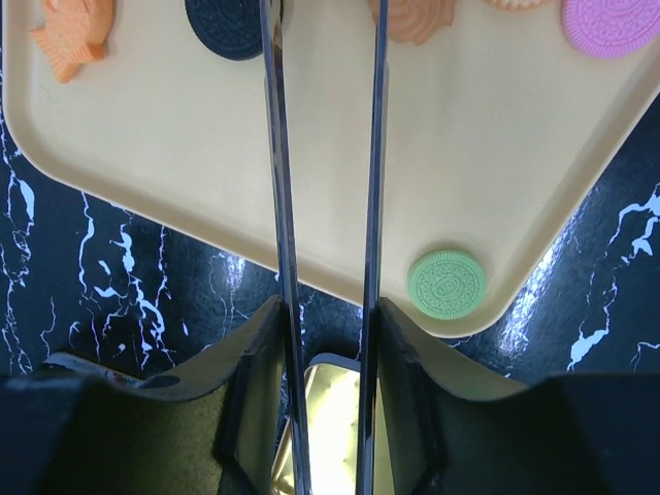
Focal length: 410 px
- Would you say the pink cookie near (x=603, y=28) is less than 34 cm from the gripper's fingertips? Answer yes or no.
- yes
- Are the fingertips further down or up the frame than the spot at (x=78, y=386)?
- up
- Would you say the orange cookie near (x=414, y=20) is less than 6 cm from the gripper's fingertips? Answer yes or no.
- no
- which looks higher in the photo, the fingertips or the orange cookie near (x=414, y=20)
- the orange cookie near (x=414, y=20)
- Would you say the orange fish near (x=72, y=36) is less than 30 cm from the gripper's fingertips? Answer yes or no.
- yes
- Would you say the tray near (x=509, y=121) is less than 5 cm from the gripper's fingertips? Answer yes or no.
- no
